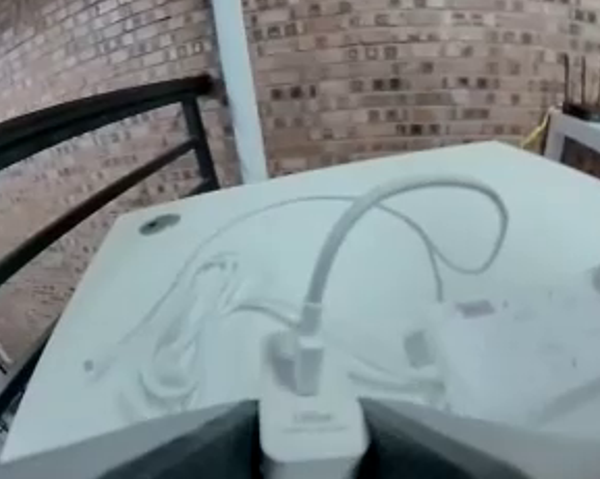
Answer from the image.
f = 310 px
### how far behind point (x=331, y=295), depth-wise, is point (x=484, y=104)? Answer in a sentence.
The camera's distance to point (x=484, y=104) is greater than its distance to point (x=331, y=295) by 77.7 cm.

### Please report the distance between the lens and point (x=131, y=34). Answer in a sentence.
Seen from the camera, point (x=131, y=34) lies at a depth of 107.1 cm.

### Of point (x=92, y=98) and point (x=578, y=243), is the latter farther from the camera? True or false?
False

